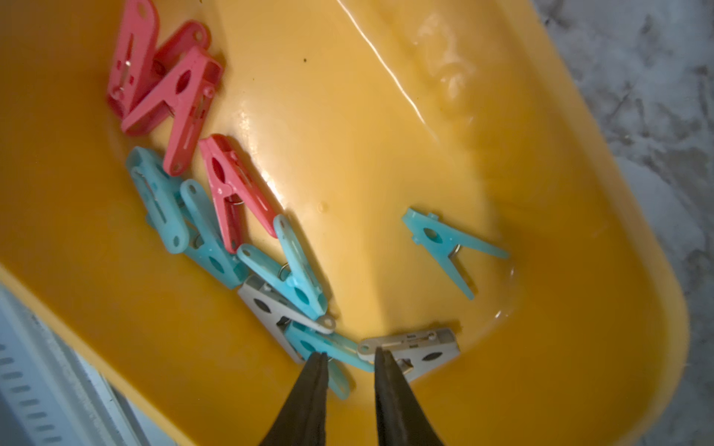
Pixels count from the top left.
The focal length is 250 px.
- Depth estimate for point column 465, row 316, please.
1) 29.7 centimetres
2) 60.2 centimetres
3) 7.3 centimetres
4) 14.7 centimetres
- 4
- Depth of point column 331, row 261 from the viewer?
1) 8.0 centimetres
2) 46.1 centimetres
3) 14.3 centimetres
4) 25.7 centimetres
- 3
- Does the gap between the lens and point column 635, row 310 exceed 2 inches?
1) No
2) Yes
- 2
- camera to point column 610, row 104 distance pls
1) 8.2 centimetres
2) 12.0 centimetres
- 2
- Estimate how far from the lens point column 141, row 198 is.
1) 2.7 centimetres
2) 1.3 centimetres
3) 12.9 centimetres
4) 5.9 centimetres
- 3
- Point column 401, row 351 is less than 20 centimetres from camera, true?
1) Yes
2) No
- 1
